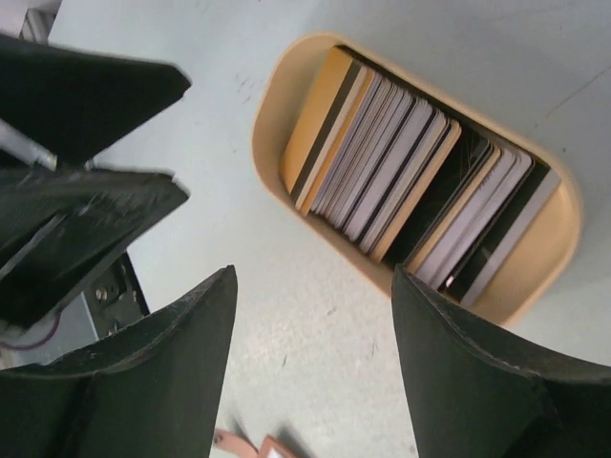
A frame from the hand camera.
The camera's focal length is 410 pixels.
Query: what's the gap in depth from the spot at (503, 58) to the spot at (277, 94)
Result: That's about 5.3 cm.
Query: does the spot at (365, 107) sit closer to the lens than the spot at (256, 363) does
Result: yes
Query: From this vantage point, how far off is the spot at (273, 101)?
Result: 26.2 cm, roughly.
Query: Which one is farther, camera-wise: the spot at (464, 136) or the spot at (198, 120)?
Result: My answer is the spot at (198, 120).
Query: Can you estimate how far the spot at (464, 136) is from the spot at (503, 58)?
Result: My estimate is 5.0 cm.
